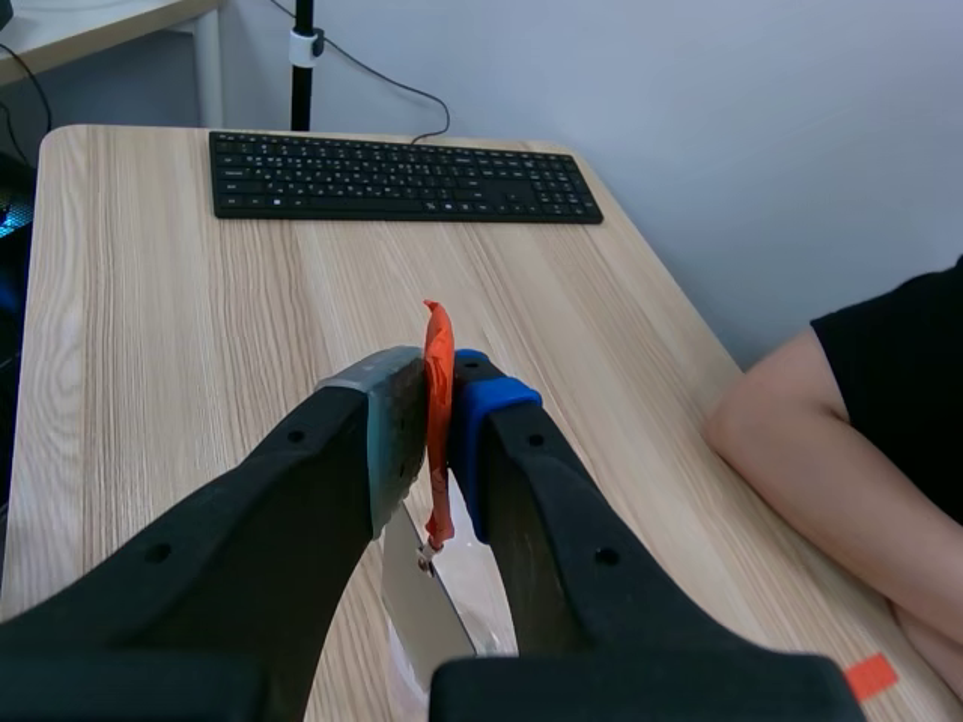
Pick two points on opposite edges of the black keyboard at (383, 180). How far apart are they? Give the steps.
Actual size ~ 41.3 cm
Edges: (212, 174), (588, 189)
Apparent size = sqrt((588 - 212)**2 + (189 - 174)**2) = 376 px
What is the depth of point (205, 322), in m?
0.461
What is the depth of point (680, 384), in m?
0.562
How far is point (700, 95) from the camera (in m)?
0.698
